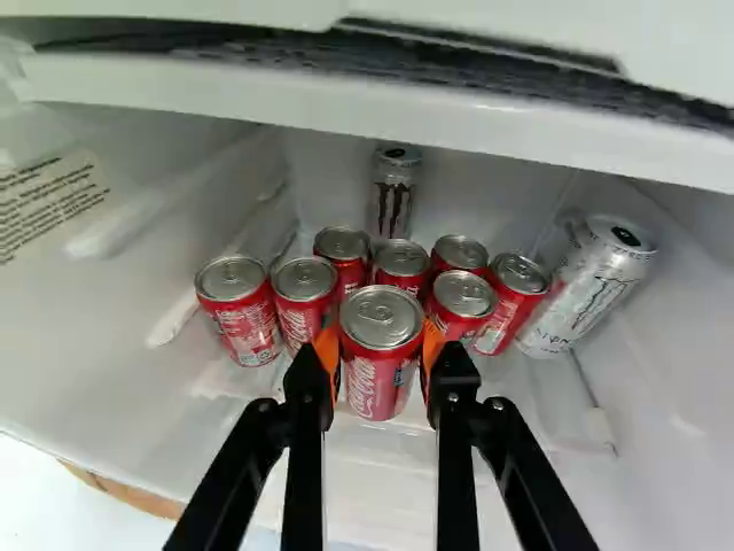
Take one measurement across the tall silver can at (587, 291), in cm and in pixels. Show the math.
True size: about 14.0 cm
Endpoints: (564, 352), (617, 217)
Size in pixels = sqrt((617 - 564)^2 + (352 - 217)^2) = 145 px
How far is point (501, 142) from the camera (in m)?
0.095
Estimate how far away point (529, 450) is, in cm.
10.1
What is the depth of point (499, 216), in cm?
39.2
